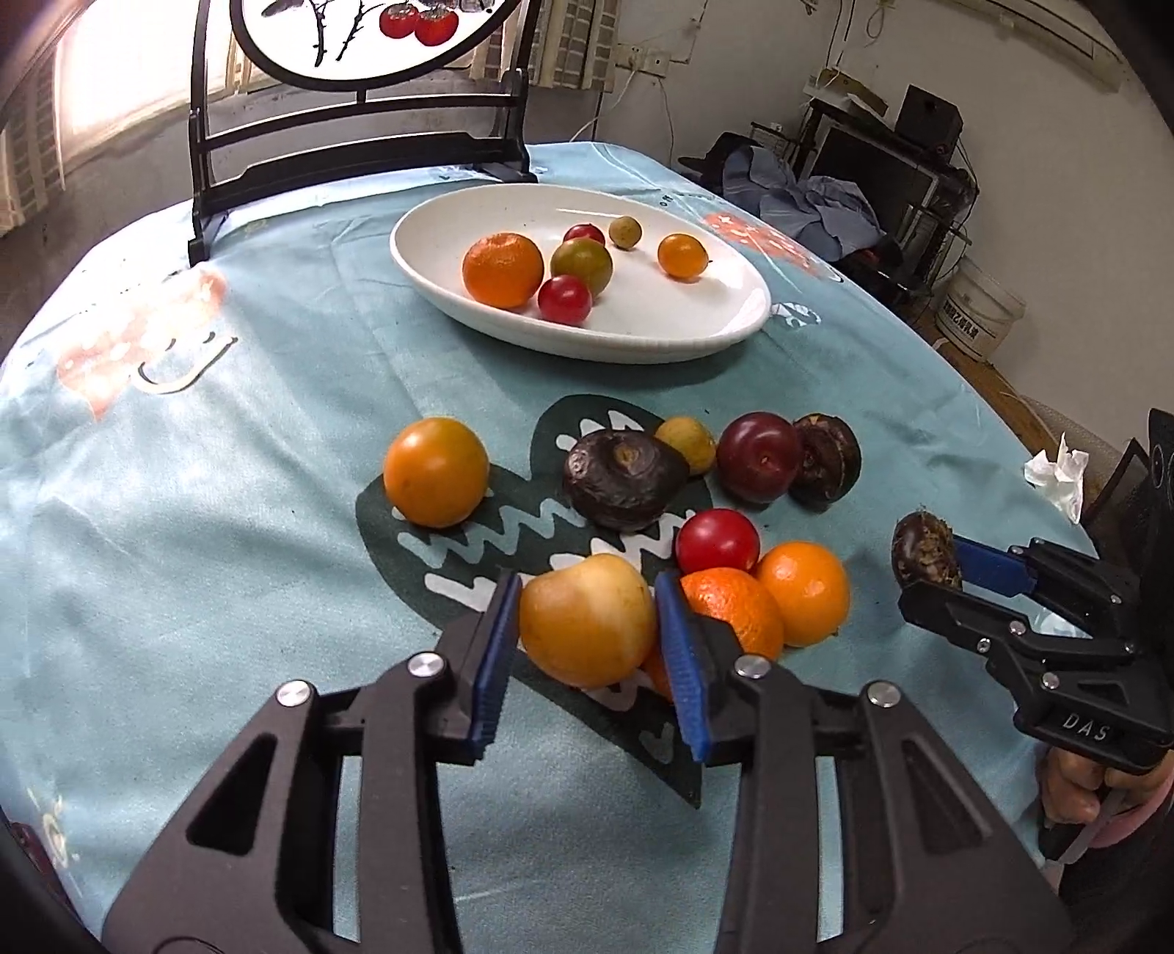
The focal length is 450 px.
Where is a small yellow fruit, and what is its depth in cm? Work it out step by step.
Location: (687, 445)
Endpoints: (668, 419), (712, 464)
Span in pixels = sqrt((712 - 668)^2 + (464 - 419)^2) = 63 px
Actual span: about 2.7 cm
Distance from the camera = focal length * actual span / span in pixels = 450 * 2.7 / 63 = 19.3 cm
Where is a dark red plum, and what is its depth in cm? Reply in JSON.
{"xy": [760, 457], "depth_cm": 17.6}
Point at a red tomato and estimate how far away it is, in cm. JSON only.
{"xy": [716, 541], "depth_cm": 14.8}
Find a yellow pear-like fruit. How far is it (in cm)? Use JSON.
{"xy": [588, 621], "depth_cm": 11.0}
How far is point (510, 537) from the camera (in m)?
0.164
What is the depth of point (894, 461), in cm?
23.6
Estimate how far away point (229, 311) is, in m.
0.212
